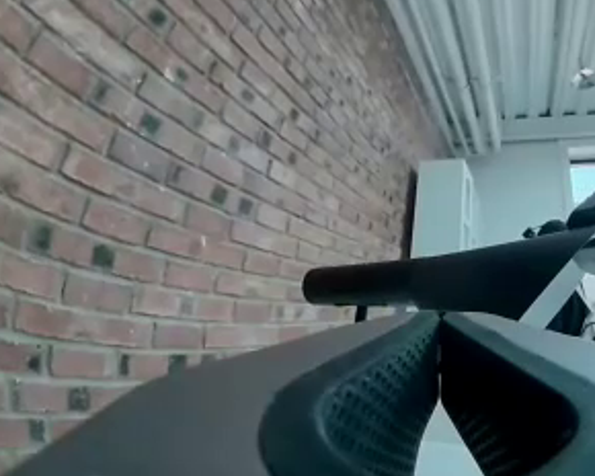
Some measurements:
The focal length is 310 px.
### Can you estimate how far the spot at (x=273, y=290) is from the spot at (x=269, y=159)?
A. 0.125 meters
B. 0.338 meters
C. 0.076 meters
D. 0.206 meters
B

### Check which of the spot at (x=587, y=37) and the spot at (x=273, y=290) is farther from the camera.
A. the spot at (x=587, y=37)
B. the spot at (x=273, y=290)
A

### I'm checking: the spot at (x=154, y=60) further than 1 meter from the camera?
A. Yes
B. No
B

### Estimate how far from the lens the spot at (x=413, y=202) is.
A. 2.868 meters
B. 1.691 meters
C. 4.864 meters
B

